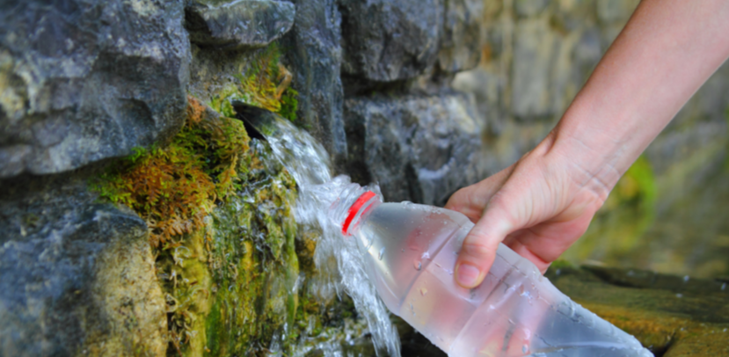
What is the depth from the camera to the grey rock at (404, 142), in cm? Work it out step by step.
Opposite edges: (347, 148), (480, 148)
Physical size parallel to the image plane ~ 9.9 cm
Apparent size = 480 - 347 = 133 px
Focal length ~ 1230 px
Depth = focal length * physical size / apparent size = 1230 * 9.9 / 133 = 91.6 cm
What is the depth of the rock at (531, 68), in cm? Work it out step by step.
Opposite edges: (535, 18), (530, 118)
Physical size parallel to the image plane ~ 11.8 cm
Apparent size = sqrt((535 - 530)**2 + (118 - 18)**2) = 100 px
Depth = focal length * physical size / apparent size = 1230 * 11.8 / 100 = 145.1 cm
